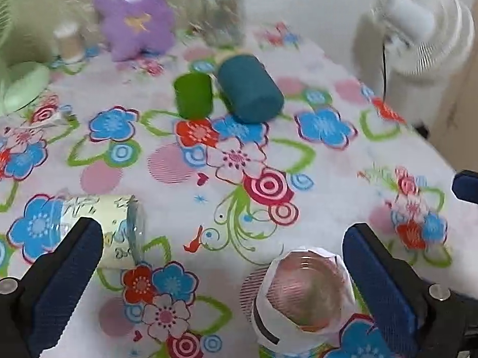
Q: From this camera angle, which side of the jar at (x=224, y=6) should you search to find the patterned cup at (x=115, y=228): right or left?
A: Left
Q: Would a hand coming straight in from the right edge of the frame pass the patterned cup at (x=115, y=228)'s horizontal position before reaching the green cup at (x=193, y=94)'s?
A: No
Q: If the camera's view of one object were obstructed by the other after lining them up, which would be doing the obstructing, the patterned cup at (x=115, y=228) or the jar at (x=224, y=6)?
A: The patterned cup
